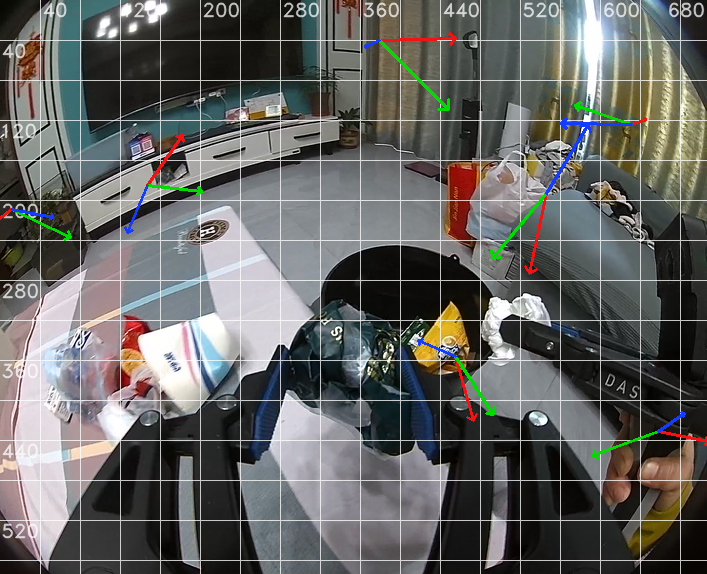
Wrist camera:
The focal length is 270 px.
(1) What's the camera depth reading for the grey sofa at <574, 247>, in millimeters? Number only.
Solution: 472
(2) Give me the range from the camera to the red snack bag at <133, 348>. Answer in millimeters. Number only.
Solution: 235
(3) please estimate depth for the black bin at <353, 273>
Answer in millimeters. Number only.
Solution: 385
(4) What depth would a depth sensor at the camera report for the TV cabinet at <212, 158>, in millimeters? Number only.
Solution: 1536
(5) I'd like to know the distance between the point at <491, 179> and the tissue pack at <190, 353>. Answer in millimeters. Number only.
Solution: 963
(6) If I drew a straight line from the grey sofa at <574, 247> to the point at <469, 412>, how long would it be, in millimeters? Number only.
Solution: 673
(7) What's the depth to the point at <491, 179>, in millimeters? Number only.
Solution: 785
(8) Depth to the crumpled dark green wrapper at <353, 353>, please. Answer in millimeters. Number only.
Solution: 106
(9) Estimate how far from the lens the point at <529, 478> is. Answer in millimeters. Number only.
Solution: 42
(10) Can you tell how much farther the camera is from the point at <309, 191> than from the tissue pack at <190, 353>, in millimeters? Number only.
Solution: 1342
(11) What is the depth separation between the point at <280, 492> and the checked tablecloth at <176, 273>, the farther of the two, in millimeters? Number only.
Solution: 198
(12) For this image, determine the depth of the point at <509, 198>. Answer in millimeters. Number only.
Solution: 760
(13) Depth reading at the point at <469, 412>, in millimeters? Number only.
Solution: 66
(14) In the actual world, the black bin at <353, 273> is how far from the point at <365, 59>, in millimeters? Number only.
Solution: 2598
